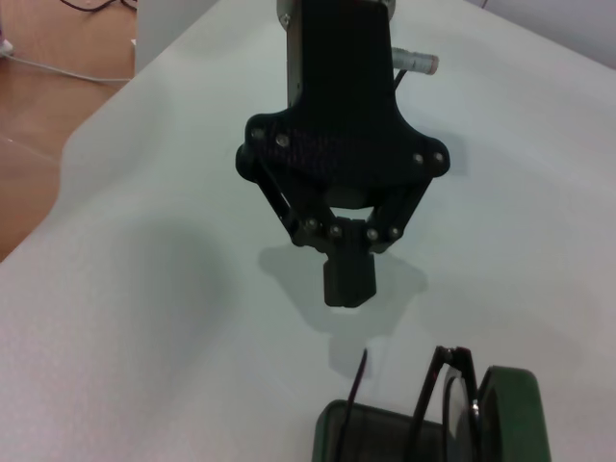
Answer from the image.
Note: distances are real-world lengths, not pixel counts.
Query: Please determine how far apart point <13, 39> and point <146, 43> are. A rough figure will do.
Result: 99 cm
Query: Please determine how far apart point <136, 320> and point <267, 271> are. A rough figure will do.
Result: 8 cm
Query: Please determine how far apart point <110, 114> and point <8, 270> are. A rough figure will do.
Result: 13 cm
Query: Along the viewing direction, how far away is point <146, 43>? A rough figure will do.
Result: 77 cm
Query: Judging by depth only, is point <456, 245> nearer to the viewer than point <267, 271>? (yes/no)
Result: No
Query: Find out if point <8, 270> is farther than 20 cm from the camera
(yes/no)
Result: Yes
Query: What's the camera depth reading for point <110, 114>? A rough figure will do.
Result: 37 cm
